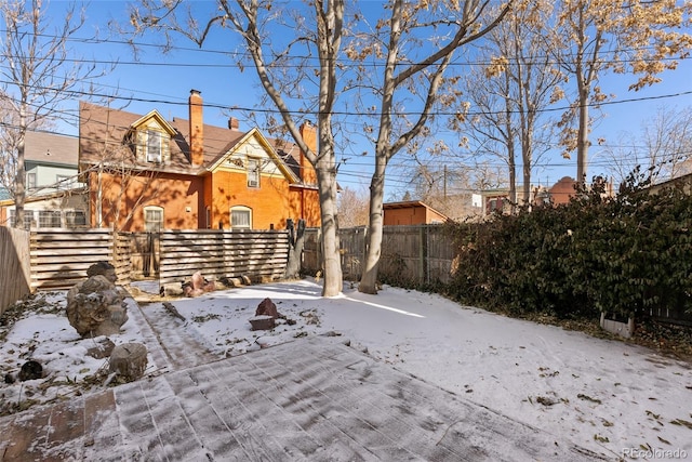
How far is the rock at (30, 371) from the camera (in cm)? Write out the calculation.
Endpoints: (18, 374), (43, 374)
Actual size ≈ 26.4 cm
Apparent size = 43 - 18 = 25 px
Focal length ≈ 320 px
Distance = focal length * actual size / apparent size = 320 * 26.4 / 25 = 337.9 cm
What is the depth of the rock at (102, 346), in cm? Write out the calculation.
Endpoints: (87, 348), (114, 348)
Actual size ≈ 33.1 cm
Apparent size = 114 - 87 = 27 px
Distance = focal length * actual size / apparent size = 320 * 33.1 / 27 = 392.3 cm
